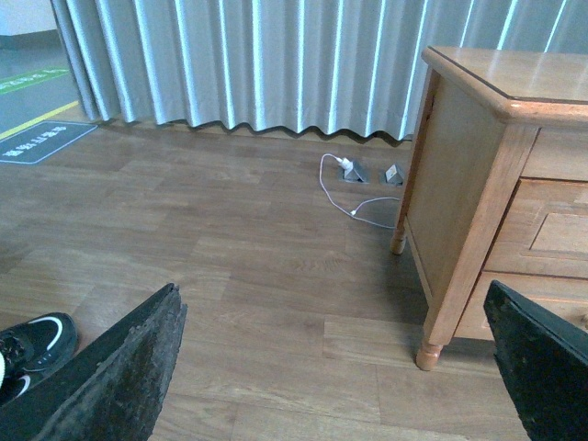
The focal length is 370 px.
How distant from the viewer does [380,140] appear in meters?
1.77

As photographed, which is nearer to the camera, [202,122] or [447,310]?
[447,310]

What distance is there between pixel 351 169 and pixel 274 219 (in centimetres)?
43.2

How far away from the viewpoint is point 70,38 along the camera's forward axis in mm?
1556

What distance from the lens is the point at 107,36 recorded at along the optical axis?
1534 mm

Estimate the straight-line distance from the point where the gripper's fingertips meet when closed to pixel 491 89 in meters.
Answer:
0.45

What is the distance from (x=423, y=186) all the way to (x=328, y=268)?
12.81 inches

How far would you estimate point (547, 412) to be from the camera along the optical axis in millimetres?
77

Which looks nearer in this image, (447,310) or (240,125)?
(447,310)

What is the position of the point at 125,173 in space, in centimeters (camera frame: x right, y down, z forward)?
(-64.5, -20.3, 140.0)

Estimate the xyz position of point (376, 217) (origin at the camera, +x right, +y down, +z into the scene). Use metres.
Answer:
(0.266, -0.028, 1.182)

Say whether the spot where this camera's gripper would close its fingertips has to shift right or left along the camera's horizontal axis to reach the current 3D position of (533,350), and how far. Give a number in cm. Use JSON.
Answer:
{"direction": "right", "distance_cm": 4.4}

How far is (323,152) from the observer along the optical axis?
1.61 metres

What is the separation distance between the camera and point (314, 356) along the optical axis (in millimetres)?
732

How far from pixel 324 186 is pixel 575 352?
1.28 metres

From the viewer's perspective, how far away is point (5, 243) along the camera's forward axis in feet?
3.32

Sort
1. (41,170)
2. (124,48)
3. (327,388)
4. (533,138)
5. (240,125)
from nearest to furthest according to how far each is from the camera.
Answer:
(533,138), (327,388), (41,170), (124,48), (240,125)

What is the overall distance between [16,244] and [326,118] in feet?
4.17

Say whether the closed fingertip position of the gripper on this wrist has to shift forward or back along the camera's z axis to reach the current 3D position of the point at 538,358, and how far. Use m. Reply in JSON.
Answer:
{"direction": "back", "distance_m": 0.023}

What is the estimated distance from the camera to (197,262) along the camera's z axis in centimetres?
96.9

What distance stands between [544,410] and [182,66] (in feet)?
5.79

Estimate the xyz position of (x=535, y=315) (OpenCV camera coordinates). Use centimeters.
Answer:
(5.6, 2.1, 8.4)

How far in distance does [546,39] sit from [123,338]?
1.86 meters

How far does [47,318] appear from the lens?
69.1cm

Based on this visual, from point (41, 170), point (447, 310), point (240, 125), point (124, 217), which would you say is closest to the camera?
point (447, 310)

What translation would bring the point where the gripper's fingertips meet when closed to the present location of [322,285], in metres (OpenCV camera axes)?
(0.062, 0.126, 0.810)
